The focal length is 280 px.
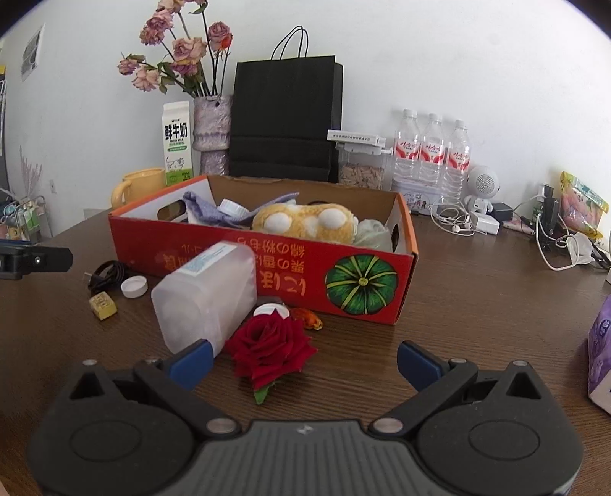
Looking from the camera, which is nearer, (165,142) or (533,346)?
(533,346)

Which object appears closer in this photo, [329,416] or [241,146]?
[329,416]

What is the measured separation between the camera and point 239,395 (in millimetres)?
174

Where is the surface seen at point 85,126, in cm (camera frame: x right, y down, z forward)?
(-99.1, -66.9, 84.6)

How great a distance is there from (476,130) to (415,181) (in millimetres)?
237

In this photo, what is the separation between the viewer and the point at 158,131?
30.58 inches

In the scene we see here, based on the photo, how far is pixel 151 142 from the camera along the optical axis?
2.635 ft

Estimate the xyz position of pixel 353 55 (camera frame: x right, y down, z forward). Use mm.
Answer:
(116, -543, 537)

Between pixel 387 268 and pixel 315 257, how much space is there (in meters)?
0.058

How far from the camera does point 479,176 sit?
0.538 meters

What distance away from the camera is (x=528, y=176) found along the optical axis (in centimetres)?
53.6

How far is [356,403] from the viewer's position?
0.175 metres

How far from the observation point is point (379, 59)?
20.68 inches

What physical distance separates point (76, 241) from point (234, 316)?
40.4cm

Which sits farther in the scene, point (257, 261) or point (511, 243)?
point (511, 243)

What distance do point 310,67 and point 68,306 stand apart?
2.023 feet

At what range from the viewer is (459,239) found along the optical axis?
0.453 metres

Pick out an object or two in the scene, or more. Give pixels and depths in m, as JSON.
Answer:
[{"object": "plush toy", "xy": [305, 223], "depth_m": 0.261}, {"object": "deep red rose", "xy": [273, 345], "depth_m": 0.175}, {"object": "cardboard box", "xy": [267, 267], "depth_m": 0.243}]
